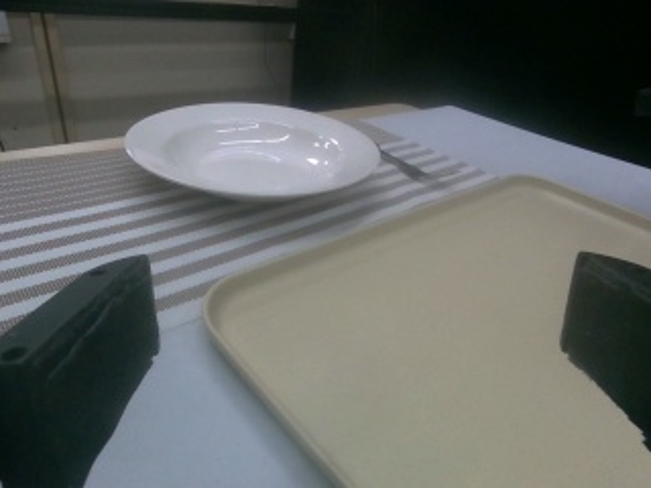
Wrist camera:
Check: the spot at (173, 438) nearer than 40 cm to camera?
a) No b) Yes
b) Yes

camera to the spot at (247, 35) distance pls
a) 50 cm b) 165 cm c) 91 cm
b) 165 cm

What's the camera depth reading for the spot at (15, 55)?
a) 72 cm b) 119 cm
b) 119 cm

If you stretched a string from the spot at (96, 324) straight to the spot at (188, 59), how long would it be?
a) 248 cm b) 167 cm
b) 167 cm

Camera-wise, the spot at (62, 251) or the spot at (96, 324), which is closer?
a) the spot at (96, 324) b) the spot at (62, 251)
a) the spot at (96, 324)

